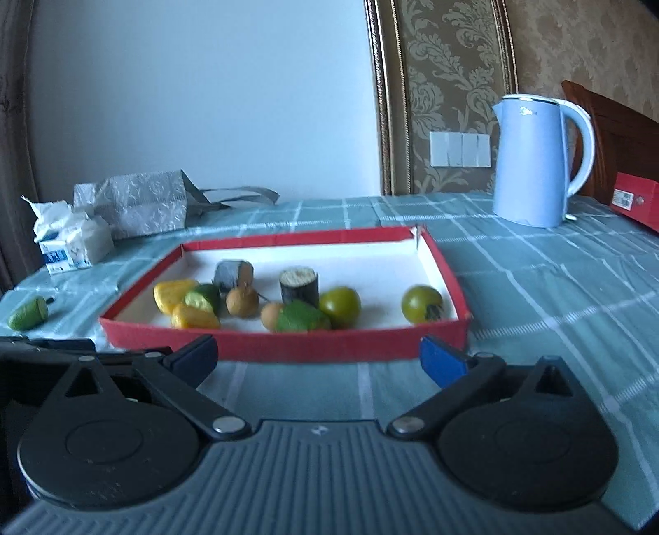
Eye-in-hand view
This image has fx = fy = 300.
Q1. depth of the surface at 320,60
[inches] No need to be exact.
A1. 26 in

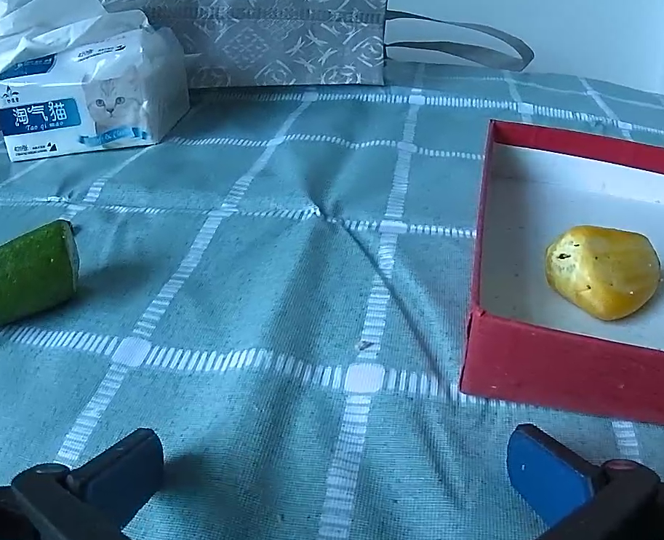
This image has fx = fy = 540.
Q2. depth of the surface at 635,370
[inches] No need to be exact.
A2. 6 in

